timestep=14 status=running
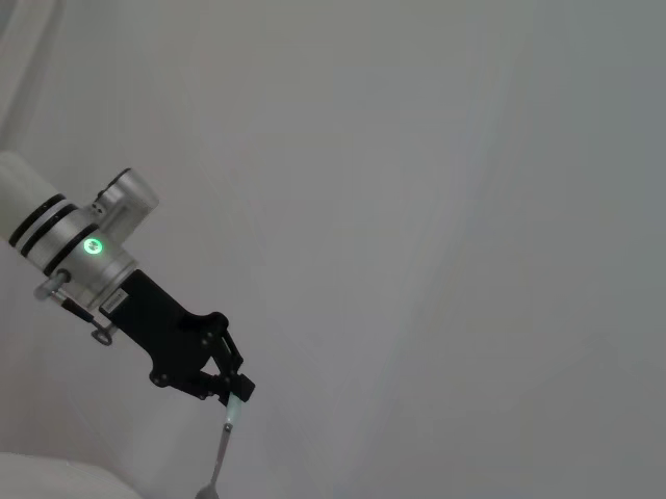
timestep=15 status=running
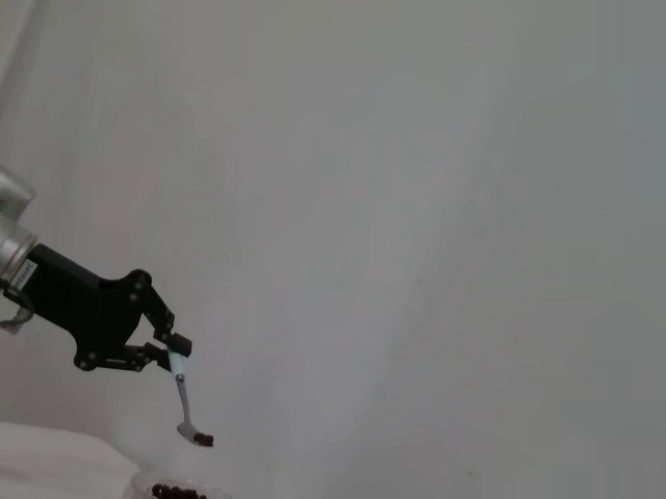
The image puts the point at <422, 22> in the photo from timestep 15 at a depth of 0.614 m.
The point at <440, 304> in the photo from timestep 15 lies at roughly 0.556 m from the camera.
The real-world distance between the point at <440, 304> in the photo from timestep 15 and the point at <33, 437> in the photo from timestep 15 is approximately 0.510 m.
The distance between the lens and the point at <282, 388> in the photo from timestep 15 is 0.633 m.
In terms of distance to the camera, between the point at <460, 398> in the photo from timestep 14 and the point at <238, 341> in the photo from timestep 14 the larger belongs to the point at <238, 341> in the photo from timestep 14.
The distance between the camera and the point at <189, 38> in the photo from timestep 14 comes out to 0.799 m.
